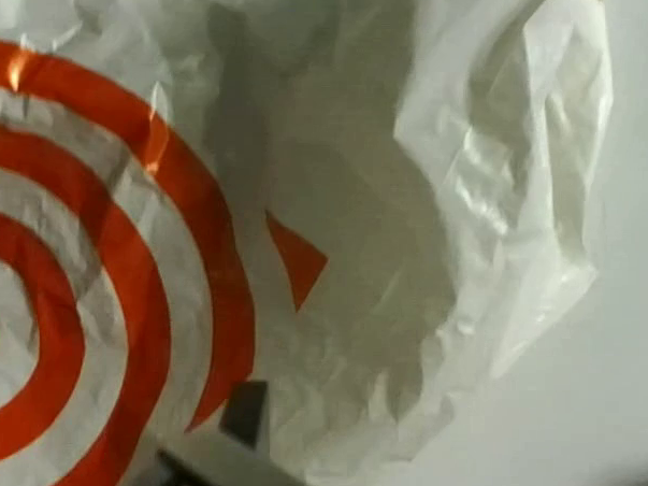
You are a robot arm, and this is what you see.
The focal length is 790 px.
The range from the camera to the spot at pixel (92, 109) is 39.8 cm.
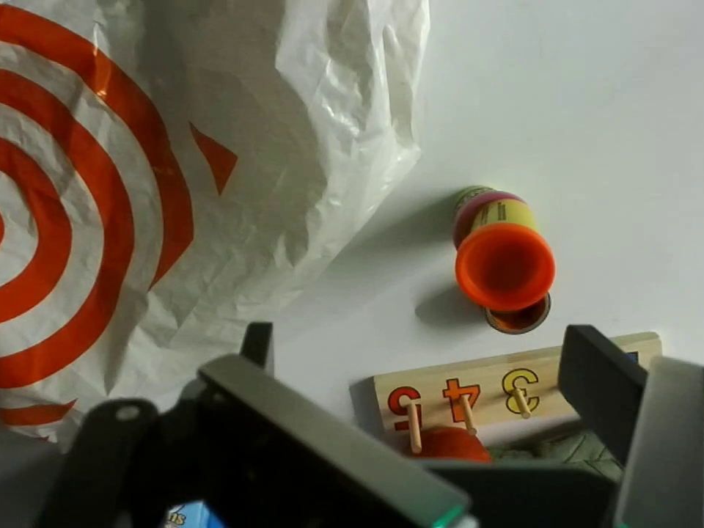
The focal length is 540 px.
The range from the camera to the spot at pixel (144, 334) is 33.8 cm.
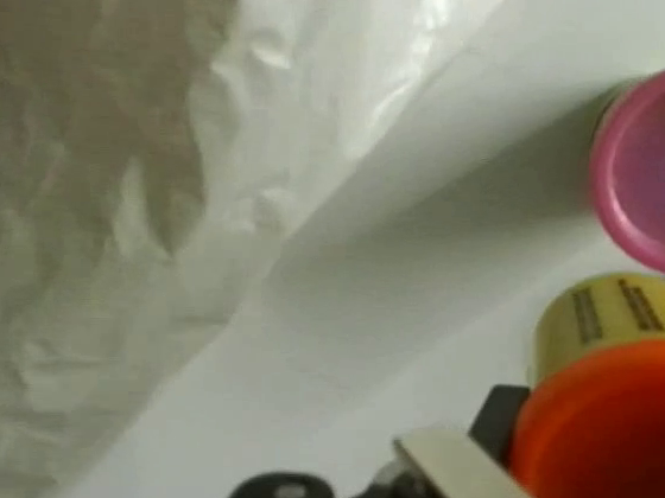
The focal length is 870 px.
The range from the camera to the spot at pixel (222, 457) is 29.9 cm.
